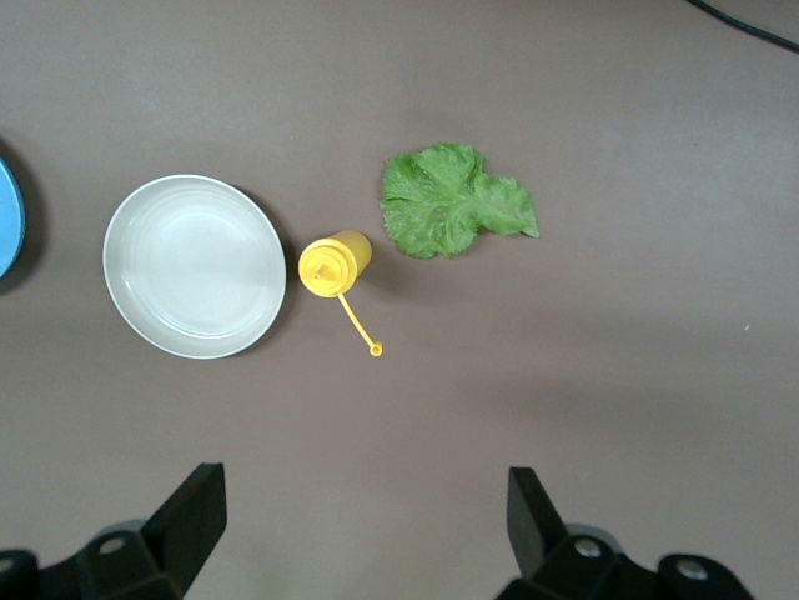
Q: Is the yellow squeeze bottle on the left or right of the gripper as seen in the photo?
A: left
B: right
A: A
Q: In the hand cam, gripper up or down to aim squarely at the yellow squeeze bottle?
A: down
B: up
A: B
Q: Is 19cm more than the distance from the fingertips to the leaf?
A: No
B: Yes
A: A
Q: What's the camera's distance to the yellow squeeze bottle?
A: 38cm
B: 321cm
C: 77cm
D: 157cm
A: A
